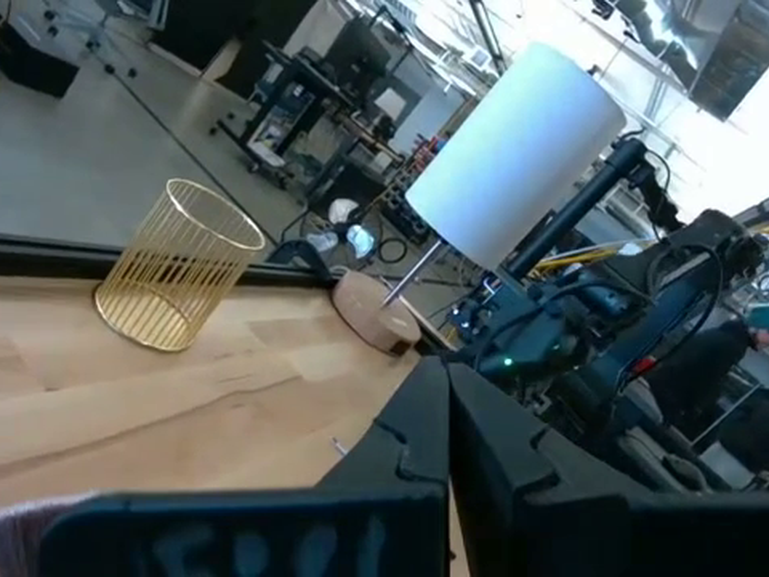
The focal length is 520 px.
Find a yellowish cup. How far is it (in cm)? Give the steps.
Position in the image: (180, 265)
Opposite edges: (132, 239), (221, 299)
Size in pixels = sqrt((221 - 132)^2 + (299 - 239)^2) = 107 px
Actual size: about 7.3 cm
Depth = focal length * actual size / size in pixels = 520 * 7.3 / 107 = 35.5 cm
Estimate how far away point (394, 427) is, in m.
0.074
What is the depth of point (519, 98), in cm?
57.9
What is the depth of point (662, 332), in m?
0.663
